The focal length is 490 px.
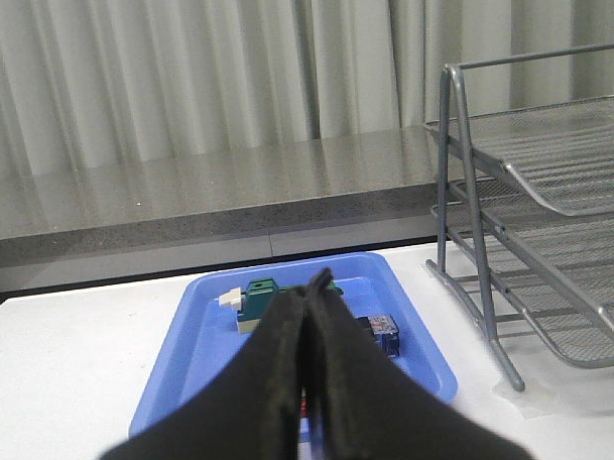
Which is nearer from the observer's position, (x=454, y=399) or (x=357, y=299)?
(x=454, y=399)

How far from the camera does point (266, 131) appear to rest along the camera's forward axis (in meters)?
1.197

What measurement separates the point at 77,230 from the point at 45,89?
666mm

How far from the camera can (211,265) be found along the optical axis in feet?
2.503

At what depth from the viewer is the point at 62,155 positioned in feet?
4.143

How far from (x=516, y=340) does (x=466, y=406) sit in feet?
0.357

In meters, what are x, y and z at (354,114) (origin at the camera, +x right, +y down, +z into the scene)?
(0.114, -0.279, 1.184)

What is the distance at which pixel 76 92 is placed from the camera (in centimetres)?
116.6

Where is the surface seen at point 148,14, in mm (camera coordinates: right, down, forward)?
(-363, -494, 1120)

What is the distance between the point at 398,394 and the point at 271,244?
68.3 centimetres

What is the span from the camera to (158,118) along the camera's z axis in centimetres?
120.2

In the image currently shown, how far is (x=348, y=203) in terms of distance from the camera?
0.734 metres

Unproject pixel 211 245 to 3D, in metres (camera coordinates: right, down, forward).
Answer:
(-0.145, 0.024, 0.751)

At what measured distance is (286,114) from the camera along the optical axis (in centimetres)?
119.3

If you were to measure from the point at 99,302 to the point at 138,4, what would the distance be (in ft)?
2.456

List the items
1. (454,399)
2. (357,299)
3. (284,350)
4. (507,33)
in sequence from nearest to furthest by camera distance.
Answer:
1. (284,350)
2. (454,399)
3. (357,299)
4. (507,33)

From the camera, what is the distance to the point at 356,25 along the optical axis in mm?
1104

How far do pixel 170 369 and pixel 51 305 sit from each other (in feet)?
1.091

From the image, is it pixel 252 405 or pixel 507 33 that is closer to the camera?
pixel 252 405

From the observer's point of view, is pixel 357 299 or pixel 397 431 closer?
pixel 397 431

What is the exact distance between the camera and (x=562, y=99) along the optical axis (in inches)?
46.04

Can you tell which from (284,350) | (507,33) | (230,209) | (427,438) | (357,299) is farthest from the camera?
(507,33)

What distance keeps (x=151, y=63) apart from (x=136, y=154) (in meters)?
0.229
